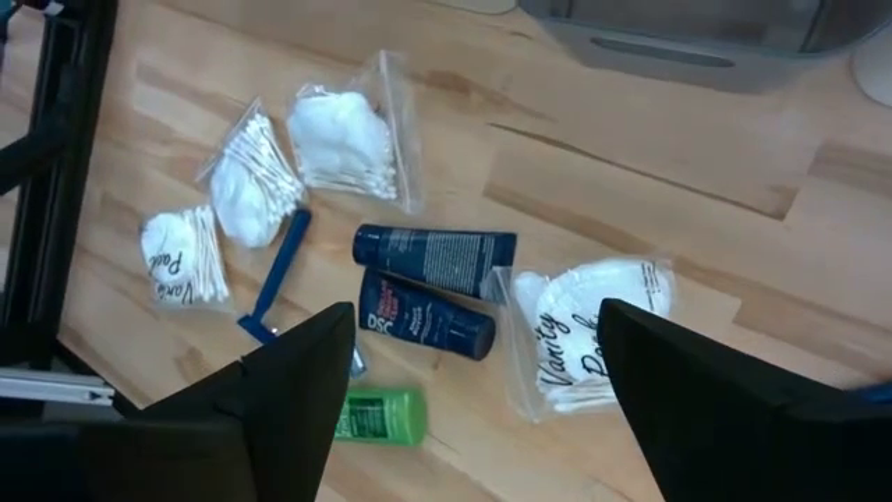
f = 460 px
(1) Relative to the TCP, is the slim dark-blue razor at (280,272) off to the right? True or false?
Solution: False
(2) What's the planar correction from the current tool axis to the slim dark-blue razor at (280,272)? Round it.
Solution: Left: 5 in, down: 3 in
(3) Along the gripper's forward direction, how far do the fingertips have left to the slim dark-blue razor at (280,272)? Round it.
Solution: 9 in
